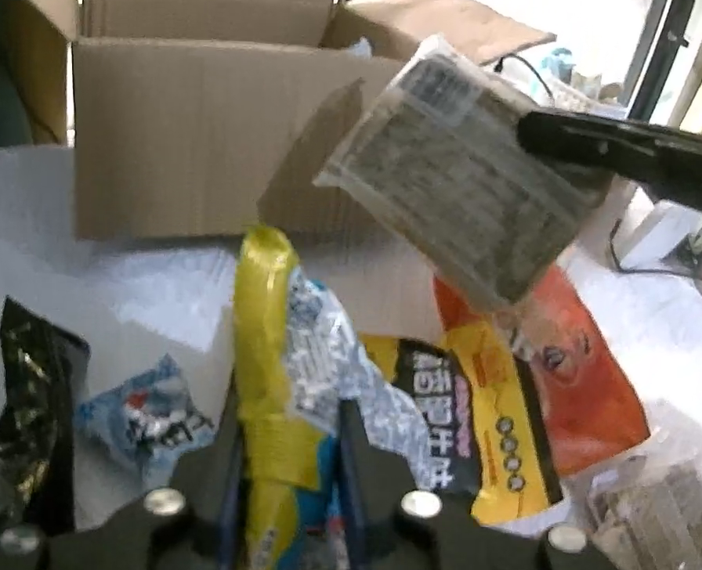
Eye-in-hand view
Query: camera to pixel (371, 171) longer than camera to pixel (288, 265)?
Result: Yes.
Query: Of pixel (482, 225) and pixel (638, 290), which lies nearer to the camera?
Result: Pixel (482, 225).
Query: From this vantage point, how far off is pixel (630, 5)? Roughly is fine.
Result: 54 in.
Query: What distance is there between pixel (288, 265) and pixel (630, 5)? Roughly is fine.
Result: 78 in.
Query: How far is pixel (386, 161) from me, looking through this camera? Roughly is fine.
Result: 8 in.
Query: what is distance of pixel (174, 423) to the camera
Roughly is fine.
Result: 7 in.
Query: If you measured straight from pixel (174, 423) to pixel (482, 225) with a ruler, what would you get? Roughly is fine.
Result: 6 in.
